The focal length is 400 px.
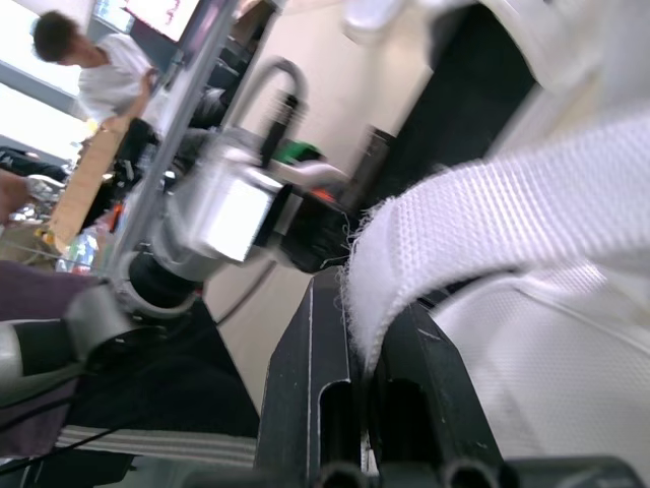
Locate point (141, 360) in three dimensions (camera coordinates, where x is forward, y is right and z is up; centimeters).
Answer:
(33.6, -15.5, -9.7)

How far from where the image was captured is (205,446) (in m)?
0.807

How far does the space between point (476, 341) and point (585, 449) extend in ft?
0.207

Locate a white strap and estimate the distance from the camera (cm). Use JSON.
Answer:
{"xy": [508, 193], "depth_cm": 6.1}

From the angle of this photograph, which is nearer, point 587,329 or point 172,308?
point 587,329

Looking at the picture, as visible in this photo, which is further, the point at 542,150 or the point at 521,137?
the point at 521,137

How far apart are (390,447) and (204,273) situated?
24.5 centimetres

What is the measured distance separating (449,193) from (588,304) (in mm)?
145

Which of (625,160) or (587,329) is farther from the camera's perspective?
(587,329)

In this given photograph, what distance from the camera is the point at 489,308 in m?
0.203

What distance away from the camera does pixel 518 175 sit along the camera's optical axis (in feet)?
0.201

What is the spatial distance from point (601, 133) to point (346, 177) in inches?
6.02

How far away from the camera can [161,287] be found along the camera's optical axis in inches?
11.51

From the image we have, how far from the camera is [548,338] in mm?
177

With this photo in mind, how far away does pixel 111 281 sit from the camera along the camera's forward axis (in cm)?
32.0

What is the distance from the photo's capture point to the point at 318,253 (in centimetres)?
19.3

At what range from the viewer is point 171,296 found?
0.301 m

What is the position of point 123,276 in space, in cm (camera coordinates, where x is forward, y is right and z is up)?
(30.3, -15.4, -2.3)
